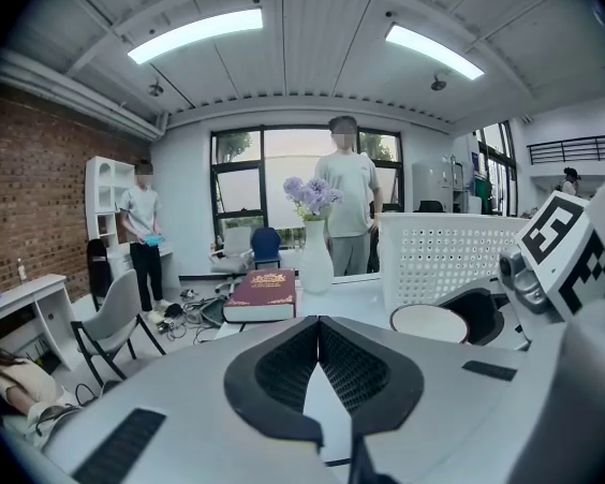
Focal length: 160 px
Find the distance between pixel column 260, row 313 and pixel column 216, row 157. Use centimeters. roughly 309 cm
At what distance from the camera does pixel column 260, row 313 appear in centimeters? roughly 32 cm
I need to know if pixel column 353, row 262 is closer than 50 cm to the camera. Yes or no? no
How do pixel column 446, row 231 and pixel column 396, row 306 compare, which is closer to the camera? pixel column 446, row 231
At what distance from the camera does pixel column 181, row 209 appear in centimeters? roughly 233 cm
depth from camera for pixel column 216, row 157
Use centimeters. roughly 251 cm
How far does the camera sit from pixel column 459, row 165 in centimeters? roughly 195 cm
